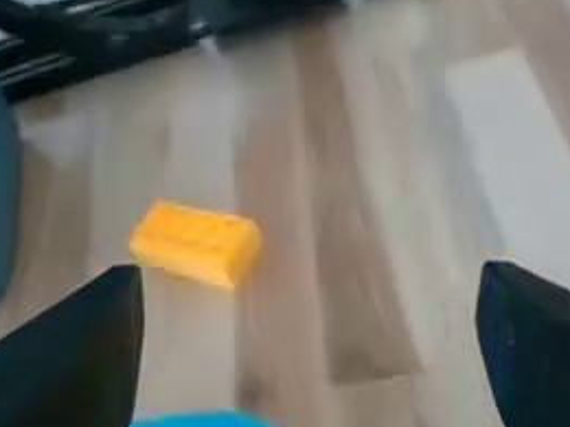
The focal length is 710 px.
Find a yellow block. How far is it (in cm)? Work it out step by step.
Location: (198, 244)
Edge pixels: (185, 277), (204, 212)
Apparent size = sqrt((204 - 185)^2 + (277 - 212)^2) = 68 px
True size: about 3.5 cm
Depth = focal length * true size / apparent size = 710 * 3.5 / 68 = 36.5 cm
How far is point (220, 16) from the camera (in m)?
0.493
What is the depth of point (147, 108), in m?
0.492
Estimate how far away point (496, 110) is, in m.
0.378
